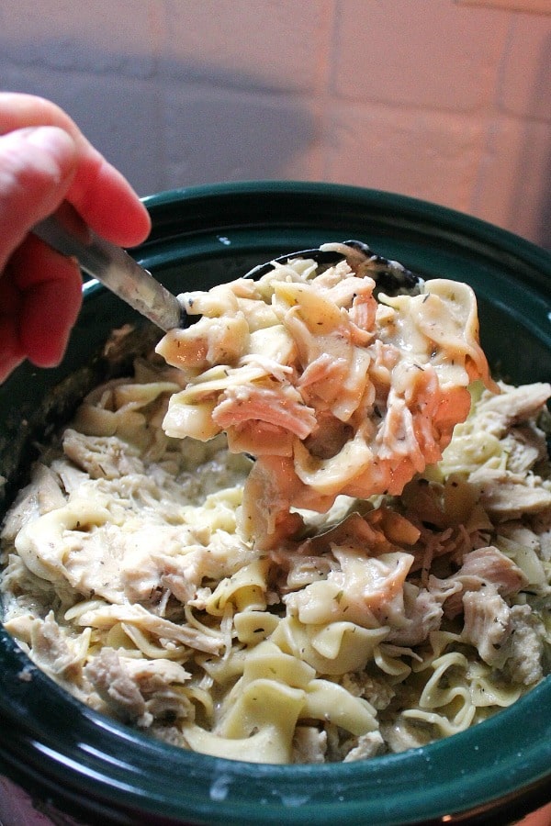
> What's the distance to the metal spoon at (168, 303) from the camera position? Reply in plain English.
The distance between the camera and the metal spoon at (168, 303) comes out to 468 mm.
